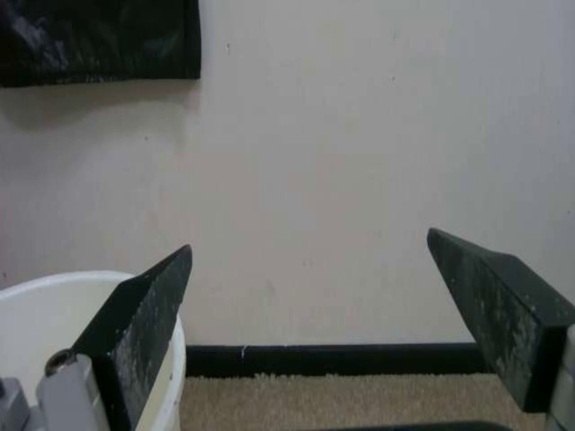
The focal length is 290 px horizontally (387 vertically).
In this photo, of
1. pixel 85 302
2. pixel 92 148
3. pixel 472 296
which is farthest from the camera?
pixel 92 148

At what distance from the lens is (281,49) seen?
38.4 centimetres

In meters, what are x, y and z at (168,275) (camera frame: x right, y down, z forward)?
(-0.042, 0.015, 0.102)

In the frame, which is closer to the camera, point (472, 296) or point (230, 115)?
point (472, 296)

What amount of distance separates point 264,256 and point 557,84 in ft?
1.50

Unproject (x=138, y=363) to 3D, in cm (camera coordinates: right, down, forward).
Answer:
(-4.1, 3.1, 8.0)

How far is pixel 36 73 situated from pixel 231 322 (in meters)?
0.38

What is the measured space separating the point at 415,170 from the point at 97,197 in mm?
485

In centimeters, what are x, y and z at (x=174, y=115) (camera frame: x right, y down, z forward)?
(-15.9, -10.7, 40.9)

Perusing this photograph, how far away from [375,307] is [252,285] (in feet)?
0.71

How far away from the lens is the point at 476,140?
420 millimetres

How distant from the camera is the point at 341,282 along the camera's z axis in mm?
495

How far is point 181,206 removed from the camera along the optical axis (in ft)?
1.48

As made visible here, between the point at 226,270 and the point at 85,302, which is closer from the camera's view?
the point at 85,302

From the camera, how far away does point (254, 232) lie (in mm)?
466

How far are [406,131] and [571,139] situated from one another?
9.54 inches

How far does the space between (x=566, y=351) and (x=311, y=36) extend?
1.219 feet

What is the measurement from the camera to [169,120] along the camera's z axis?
0.41 metres

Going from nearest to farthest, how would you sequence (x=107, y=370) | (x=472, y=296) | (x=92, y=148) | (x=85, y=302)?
1. (x=107, y=370)
2. (x=472, y=296)
3. (x=85, y=302)
4. (x=92, y=148)

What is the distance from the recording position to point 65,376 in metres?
0.06

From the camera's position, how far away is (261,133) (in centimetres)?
41.8

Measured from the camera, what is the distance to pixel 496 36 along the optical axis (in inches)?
14.87

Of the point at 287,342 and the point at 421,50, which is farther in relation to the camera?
the point at 287,342
